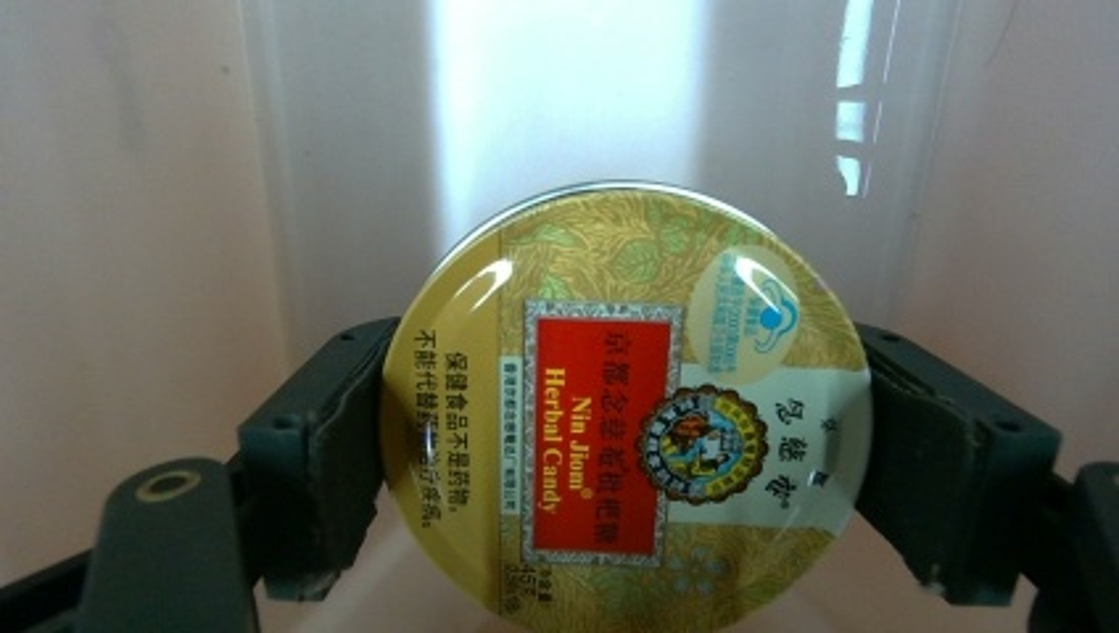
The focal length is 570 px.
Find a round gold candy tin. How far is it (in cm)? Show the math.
Position in the image: (626, 396)
Edges: (383, 406), (869, 406)
Span in pixels = 869 − 383 = 486 px
True span ≈ 6.2 cm
Distance = focal length × true span / span in pixels = 570 × 6.2 / 486 = 7.3 cm
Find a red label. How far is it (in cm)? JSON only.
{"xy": [600, 357], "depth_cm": 7.0}
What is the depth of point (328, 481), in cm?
6.2
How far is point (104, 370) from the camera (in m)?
0.137
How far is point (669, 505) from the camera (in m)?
0.074
